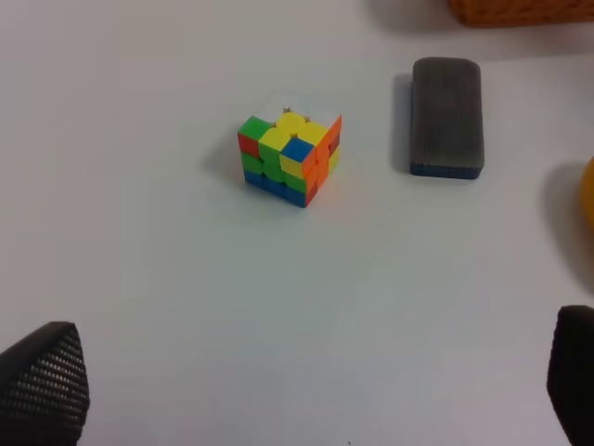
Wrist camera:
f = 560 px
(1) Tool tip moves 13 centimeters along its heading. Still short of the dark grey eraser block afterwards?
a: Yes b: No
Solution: a
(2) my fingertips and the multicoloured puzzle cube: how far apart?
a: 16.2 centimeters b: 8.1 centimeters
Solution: a
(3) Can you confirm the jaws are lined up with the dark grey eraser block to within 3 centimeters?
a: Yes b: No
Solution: b
